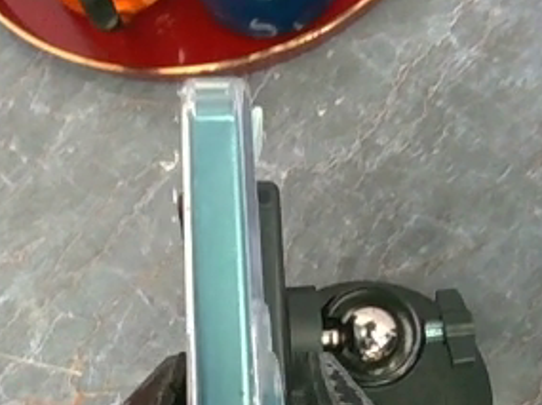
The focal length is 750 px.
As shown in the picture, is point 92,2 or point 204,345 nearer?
point 204,345

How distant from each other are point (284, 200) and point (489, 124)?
11.0cm

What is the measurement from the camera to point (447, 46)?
0.40 m

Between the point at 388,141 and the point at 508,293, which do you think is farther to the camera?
the point at 388,141

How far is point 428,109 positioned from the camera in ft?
1.27

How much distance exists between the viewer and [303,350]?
0.17 m

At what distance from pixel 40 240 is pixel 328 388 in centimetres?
30.1

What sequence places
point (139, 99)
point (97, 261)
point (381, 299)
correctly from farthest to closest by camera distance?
point (139, 99), point (97, 261), point (381, 299)

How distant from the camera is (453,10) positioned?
407 millimetres

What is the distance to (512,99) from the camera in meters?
0.39

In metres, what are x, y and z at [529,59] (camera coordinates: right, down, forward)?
(0.132, -0.072, 0.391)

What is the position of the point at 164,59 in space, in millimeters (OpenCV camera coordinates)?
(-58, -76, 412)

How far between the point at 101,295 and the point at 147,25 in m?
0.15

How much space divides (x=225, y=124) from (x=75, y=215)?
285 mm

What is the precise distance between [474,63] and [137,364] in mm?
229

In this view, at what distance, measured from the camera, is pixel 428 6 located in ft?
1.34

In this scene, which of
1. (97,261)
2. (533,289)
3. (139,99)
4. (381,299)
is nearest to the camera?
(381,299)

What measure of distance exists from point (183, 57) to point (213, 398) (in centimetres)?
32.2

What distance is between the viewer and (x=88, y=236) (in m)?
0.39

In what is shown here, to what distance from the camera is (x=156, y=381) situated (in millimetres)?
125

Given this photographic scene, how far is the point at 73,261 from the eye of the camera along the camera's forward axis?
38.3 centimetres

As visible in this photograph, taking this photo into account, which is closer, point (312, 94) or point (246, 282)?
point (246, 282)

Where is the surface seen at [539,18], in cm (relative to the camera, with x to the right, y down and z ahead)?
(13.9, -9.5, 39.9)
